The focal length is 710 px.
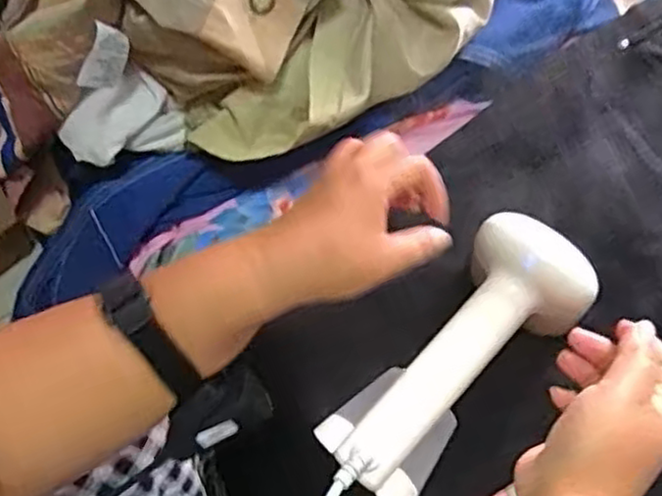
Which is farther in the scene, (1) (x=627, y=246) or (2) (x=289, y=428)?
(2) (x=289, y=428)

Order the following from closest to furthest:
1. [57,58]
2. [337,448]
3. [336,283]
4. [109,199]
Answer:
1. [336,283]
2. [337,448]
3. [57,58]
4. [109,199]

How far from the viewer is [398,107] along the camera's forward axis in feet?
2.11

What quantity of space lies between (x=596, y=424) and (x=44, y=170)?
560mm

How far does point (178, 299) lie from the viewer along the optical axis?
1.350 feet

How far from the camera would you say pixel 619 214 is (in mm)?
604

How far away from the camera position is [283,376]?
916mm

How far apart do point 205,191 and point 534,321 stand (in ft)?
0.96

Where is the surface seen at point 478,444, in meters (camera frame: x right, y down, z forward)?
(0.161, 0.215, 0.780)

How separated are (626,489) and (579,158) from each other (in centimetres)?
33.3

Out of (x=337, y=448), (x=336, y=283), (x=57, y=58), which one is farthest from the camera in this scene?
(x=57, y=58)

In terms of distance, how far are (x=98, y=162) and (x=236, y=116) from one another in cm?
13.5

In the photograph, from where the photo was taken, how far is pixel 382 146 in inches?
17.79

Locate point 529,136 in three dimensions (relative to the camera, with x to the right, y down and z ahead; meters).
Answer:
(0.171, -0.096, 0.621)

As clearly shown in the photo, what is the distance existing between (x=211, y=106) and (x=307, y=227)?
9.08 inches

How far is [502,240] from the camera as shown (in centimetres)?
51.3

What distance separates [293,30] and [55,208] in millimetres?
360

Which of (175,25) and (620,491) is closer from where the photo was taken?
(620,491)

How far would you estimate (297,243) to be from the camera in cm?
40.6

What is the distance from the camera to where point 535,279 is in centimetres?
50.4

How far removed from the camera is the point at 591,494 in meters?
0.35

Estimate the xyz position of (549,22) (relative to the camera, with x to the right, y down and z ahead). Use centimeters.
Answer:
(19.3, -19.9, 63.9)

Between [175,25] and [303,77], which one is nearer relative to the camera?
[175,25]
